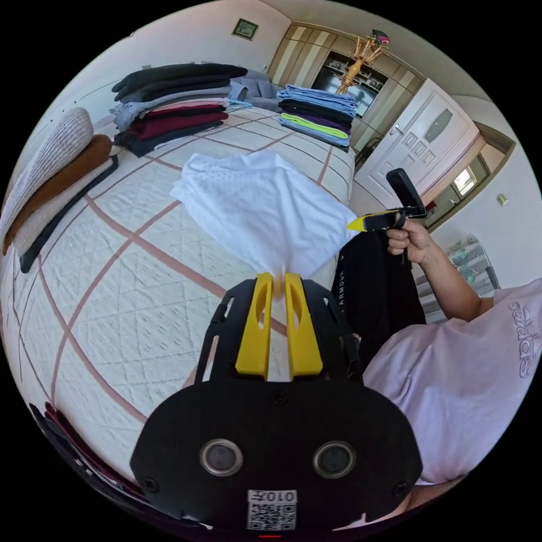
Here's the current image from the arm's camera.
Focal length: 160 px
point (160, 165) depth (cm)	32
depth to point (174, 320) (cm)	20
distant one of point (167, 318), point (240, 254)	point (240, 254)
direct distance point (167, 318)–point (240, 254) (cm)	15
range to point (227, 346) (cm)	7
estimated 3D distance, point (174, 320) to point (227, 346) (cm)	17
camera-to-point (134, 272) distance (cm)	20
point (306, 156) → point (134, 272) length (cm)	72
